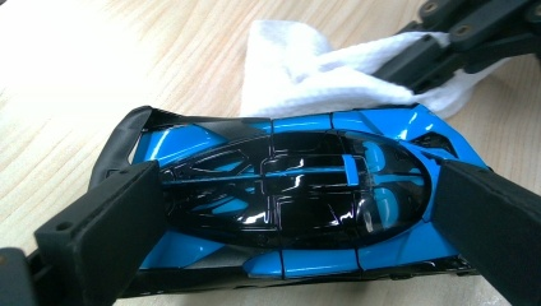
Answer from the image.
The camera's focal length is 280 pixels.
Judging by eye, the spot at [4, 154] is 5.6 inches from the camera.
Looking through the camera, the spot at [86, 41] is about 7.1 inches away.
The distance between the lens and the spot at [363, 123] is 4.2 inches.
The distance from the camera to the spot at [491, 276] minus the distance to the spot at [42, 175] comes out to -2.8 inches.
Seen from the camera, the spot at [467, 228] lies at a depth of 2.8 inches.
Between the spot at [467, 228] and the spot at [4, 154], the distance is 7.9 inches.
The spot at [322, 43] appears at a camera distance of 5.8 inches.
